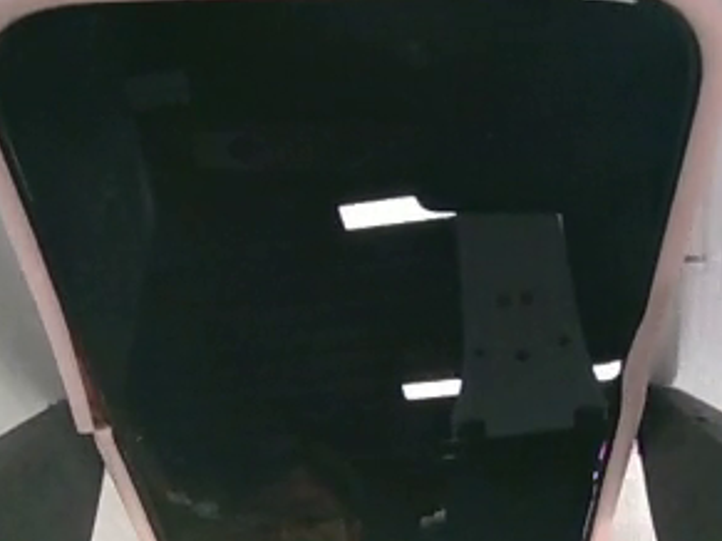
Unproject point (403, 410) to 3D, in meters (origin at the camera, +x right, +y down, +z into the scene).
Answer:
(0.006, 0.018, 0.127)

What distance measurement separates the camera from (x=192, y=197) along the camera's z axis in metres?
0.103

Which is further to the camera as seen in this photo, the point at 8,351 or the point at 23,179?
the point at 8,351

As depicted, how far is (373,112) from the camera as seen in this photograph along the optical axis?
3.73 inches

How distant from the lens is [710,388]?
0.475 feet

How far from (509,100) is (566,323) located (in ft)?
0.109

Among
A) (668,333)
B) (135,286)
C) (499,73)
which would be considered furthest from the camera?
(668,333)

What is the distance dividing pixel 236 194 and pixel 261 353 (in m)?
0.025

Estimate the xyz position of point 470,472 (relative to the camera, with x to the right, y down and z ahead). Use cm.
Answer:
(1.6, 2.9, 13.8)

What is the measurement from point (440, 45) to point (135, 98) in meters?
0.030

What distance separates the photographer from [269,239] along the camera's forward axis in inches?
4.19

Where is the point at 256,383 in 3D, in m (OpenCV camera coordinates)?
(-0.013, 0.014, 0.124)

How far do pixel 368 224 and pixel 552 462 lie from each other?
5.2 centimetres

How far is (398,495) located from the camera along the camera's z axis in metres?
0.141

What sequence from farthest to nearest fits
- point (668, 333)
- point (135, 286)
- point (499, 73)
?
point (668, 333)
point (135, 286)
point (499, 73)

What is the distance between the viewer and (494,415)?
128 mm

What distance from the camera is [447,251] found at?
10.7 cm

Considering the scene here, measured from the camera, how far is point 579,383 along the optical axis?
0.404 ft

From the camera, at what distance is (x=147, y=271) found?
0.110 meters

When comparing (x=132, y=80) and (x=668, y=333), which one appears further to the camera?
(x=668, y=333)

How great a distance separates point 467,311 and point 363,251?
0.051 ft

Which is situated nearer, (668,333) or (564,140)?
(564,140)

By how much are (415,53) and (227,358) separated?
49 mm
